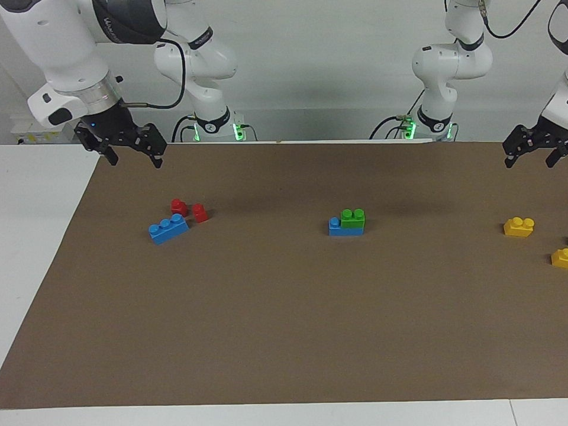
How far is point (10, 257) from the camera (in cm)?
96.6
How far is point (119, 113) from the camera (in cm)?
61.0
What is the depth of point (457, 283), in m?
0.948
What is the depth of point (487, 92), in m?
1.875
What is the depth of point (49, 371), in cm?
80.6
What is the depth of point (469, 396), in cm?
78.8
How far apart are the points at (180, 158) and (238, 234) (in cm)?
36.8
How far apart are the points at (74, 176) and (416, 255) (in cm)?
106.7
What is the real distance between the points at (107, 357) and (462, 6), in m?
1.262
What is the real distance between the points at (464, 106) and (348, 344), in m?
1.558
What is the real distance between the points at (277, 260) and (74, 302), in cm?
50.5
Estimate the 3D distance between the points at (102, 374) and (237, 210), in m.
0.508
